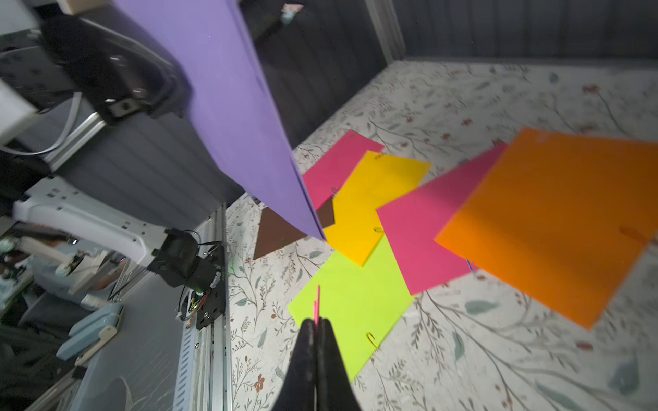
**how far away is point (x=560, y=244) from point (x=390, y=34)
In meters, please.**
roughly 0.684 meters

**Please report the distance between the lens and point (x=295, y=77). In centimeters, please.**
roughly 69.0 centimeters

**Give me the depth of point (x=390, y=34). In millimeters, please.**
roughly 691 millimeters

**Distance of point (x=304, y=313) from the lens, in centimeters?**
roughly 35.8 centimeters

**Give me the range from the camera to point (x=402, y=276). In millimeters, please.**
roughly 309 millimeters

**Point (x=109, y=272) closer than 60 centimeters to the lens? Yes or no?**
no

